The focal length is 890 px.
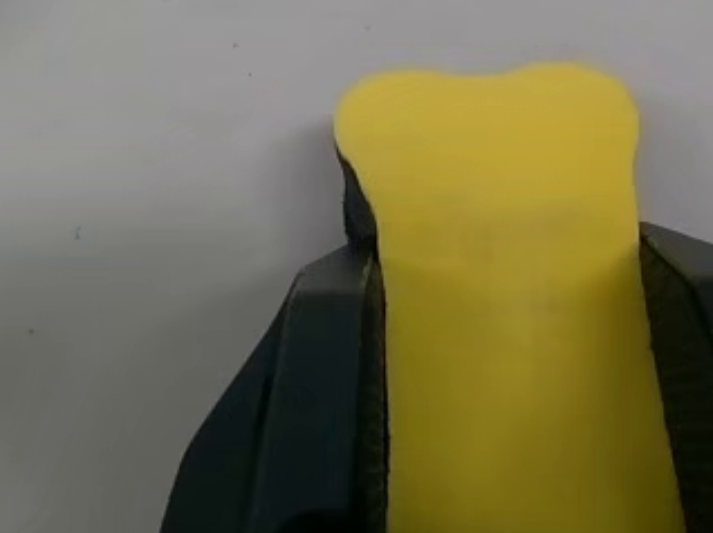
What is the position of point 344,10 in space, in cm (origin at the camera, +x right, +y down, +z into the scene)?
(-0.2, -3.7, 12.7)

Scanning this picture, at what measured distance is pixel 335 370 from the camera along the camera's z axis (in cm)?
7.0

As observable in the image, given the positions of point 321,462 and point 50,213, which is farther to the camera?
point 50,213

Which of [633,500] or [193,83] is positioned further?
[193,83]

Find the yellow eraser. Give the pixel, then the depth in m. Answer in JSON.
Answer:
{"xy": [512, 321], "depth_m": 0.090}

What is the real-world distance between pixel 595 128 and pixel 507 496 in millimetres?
44

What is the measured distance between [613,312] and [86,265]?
6.2cm

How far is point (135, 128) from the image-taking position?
0.119m

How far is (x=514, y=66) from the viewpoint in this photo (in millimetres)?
121

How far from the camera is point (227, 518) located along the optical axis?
6.4cm

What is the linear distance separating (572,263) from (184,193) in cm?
5.0

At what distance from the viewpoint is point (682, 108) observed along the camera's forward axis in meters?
0.116

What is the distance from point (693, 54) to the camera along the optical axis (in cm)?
11.9

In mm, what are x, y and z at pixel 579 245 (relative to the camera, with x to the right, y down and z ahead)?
(24, -2, 94)

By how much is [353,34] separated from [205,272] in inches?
1.62

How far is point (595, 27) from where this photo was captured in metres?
0.123

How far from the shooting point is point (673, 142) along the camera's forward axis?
0.114 m
